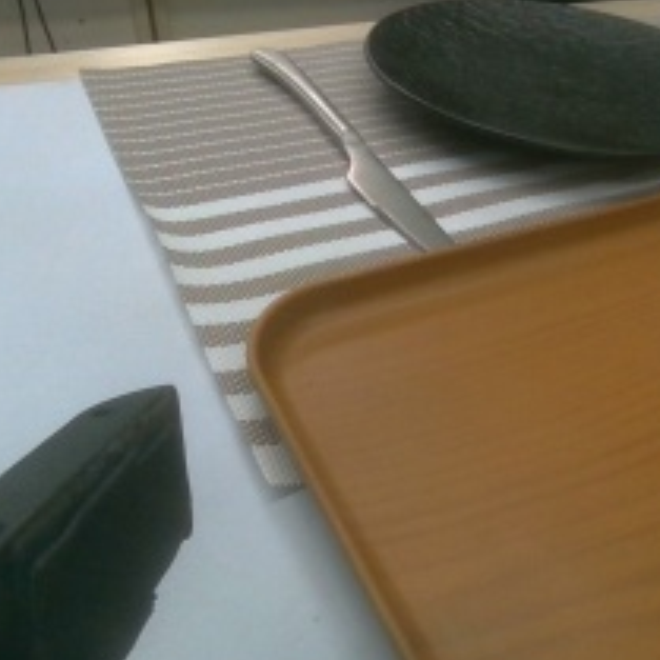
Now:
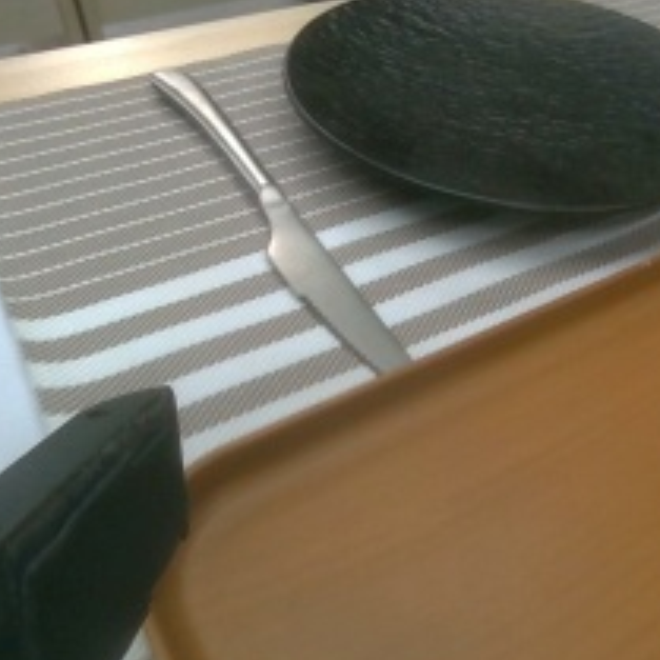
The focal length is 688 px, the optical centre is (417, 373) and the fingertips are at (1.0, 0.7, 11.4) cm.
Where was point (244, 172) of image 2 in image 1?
[329, 123]
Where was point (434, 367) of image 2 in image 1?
[478, 251]
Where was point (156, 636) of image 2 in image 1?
[269, 390]
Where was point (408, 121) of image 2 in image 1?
[467, 94]
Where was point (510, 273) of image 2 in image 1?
[549, 204]
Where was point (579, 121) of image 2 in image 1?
[612, 103]
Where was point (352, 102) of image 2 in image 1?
[421, 76]
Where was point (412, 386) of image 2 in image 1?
[463, 264]
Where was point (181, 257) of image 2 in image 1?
[278, 176]
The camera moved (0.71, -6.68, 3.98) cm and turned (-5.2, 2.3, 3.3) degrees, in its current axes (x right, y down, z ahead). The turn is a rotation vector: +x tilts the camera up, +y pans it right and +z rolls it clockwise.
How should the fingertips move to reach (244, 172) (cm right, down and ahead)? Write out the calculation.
In image 1: (329, 123)
Lens distortion: small
Without the rotation = (329, 123) rotated by (5.2, -2.3, -3.3) degrees = (280, 54)
Disparity in y = 54 - 172 = -118 px
Pixels from centre = 54 - 373 = -319 px
Depth = (focal length * move down - pixels from centre * move ahead) / disparity = (688 * (-6.68) - (-319) * 3.98) / (-118) = (-4595.84 - (-1269.62)) / (-118) = -3326.22 / (-118) = 28.2 cm
Right of the camera = (x - centre x) * depth / focal length = (244 - 417) * 28.2 / 688 = -7.1 cm
Down from the camera = (y - centre y) * depth / focal length = (172 - 373) * 28.2 / 688 = -8.2 cm
Offset = (right, down, depth) - fingertips = (-7.1, -8.2, 28.2) - (1.0, 0.7, 11.4) = (-8.1, -8.9, 16.8) cm
If I closed now, would that point be between the fingertips? no
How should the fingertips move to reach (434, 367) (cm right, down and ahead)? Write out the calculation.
In image 1: (478, 251)
Lens distortion: small
Without the rotation = (478, 251) rotated by (5.2, -2.3, -3.3) degrees = (442, 183)
Disparity in y = 183 - 367 = -184 px
Pixels from centre = 183 - 373 = -190 px
Depth = (focal length * move down - pixels from centre * move ahead) / disparity = (688 * (-6.68) - (-190) * 3.98) / (-184) = (-4595.84 - (-756.2)) / (-184) = -3839.64 / (-184) = 20.9 cm
Right of the camera = (x - centre x) * depth / focal length = (434 - 417) * 20.9 / 688 = 0.5 cm
Down from the camera = (y - centre y) * depth / focal length = (367 - 373) * 20.9 / 688 = -0.2 cm
Offset = (right, down, depth) - fingertips = (0.5, -0.2, 20.9) - (1.0, 0.7, 11.4) = (-0.5, -0.9, 9.5) cm
If I closed now, would that point be between the fingertips? no
